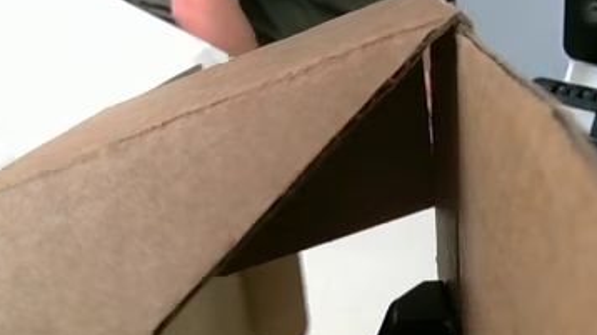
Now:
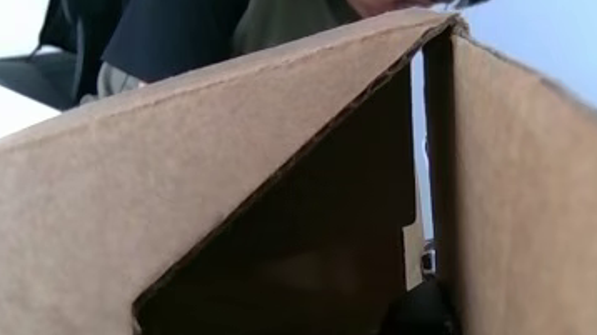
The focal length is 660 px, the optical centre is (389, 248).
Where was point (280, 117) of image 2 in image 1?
moved
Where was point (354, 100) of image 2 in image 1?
on the gripper
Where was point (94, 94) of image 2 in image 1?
out of view
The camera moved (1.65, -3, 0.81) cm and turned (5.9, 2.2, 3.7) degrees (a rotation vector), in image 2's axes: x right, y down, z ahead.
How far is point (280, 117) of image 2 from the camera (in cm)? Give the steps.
In image 1: it moved, so can't triangulate
Depth ≈ 6.0 cm
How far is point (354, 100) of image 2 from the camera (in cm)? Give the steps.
In image 1: it moves with the camera, so can't triangulate
Depth ≈ 6.3 cm
